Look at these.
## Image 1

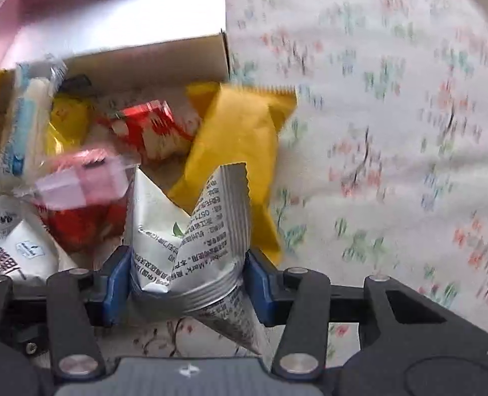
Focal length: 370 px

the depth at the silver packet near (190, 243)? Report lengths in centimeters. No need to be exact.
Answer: 11 cm
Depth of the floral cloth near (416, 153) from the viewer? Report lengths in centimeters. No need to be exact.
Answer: 24 cm
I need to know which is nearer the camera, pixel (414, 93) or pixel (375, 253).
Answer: pixel (375, 253)
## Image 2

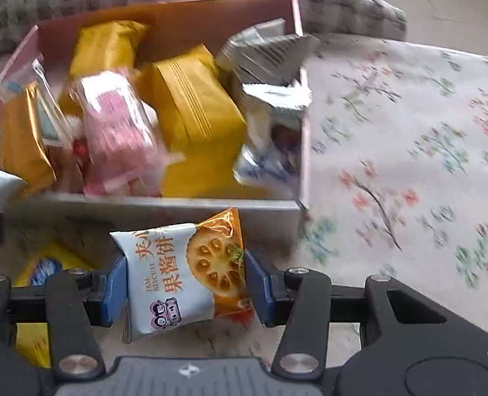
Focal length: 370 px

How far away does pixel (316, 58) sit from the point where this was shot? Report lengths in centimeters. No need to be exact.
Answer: 30 cm
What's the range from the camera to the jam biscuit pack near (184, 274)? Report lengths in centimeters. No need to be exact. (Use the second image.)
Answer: 13 cm
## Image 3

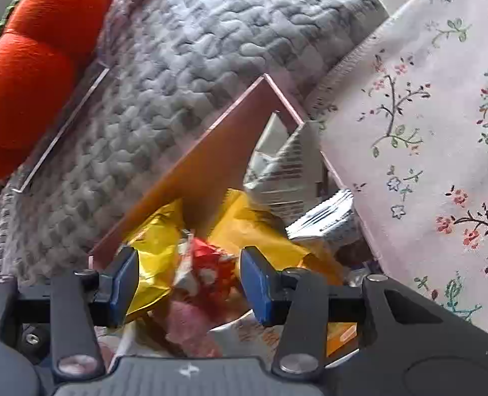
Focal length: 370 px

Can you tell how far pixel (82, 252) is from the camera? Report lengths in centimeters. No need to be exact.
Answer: 37 cm
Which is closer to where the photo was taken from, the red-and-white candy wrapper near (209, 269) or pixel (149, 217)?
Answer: the red-and-white candy wrapper near (209, 269)
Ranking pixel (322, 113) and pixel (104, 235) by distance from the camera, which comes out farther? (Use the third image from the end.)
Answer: pixel (322, 113)
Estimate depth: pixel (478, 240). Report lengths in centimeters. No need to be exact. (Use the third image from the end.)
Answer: 21 cm
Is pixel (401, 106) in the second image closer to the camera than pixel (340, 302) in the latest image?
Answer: no
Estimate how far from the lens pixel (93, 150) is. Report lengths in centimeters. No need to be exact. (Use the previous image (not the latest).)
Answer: 19 cm
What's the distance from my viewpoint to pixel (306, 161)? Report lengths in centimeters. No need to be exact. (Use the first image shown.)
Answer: 24 cm
